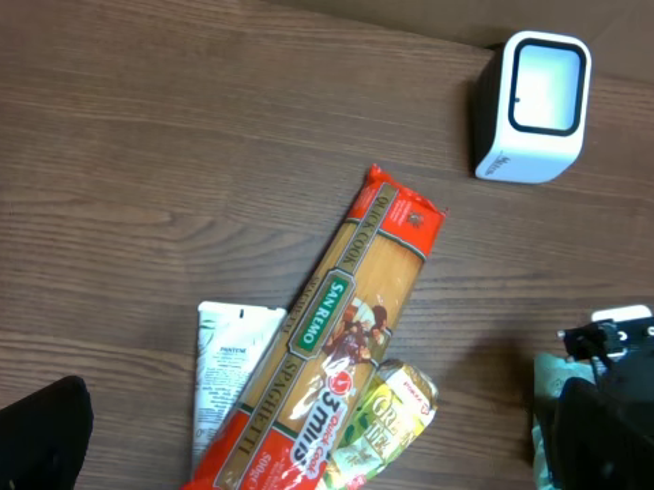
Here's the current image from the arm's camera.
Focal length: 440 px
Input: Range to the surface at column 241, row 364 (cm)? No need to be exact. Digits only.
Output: 35
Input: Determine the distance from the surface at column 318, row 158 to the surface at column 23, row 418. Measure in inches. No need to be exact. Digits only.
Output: 15
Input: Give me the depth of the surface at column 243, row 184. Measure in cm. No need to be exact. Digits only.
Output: 42
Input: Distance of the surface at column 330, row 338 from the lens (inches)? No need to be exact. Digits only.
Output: 13
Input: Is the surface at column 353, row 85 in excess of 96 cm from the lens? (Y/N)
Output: N
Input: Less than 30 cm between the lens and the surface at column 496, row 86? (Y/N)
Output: N
